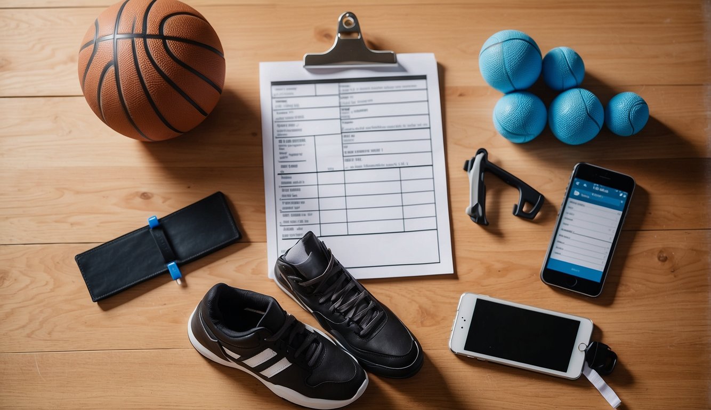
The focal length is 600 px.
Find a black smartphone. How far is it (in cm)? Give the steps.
Location: (587, 229)
Opposite edges: (567, 289), (607, 170)
Span in pixels = sqrt((607 - 567)^2 + (289 - 170)^2) = 126 px
Real span ≈ 14.6 cm
Distance = focal length * real span / span in pixels = 600 * 14.6 / 126 = 69.5 cm
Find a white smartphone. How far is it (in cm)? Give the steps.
Location: (520, 335)
Opposite edges: (453, 321), (584, 349)
Span in pixels = sqrt((584 - 453)^2 + (349 - 321)^2) = 134 px
Real span ≈ 15.1 cm
Distance = focal length * real span / span in pixels = 600 * 15.1 / 134 = 67.6 cm
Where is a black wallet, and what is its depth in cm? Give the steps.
Location: (159, 246)
Opposite edges: (85, 279), (231, 215)
Span in pixels = sqrt((231 - 85)^2 + (279 - 215)^2) = 159 px
Real span ≈ 18.1 cm
Distance = focal length * real span / span in pixels = 600 * 18.1 / 159 = 68.3 cm
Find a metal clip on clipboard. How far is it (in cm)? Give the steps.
Location: (349, 50)
Opposite edges: (304, 55), (393, 52)
Span in pixels = sqrt((393 - 304)^2 + (55 - 52)^2) = 89 px
Real span ≈ 10.6 cm
Distance = focal length * real span / span in pixels = 600 * 10.6 / 89 = 71.5 cm
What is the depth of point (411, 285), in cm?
69.4
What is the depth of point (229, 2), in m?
0.729
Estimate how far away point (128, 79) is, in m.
0.597
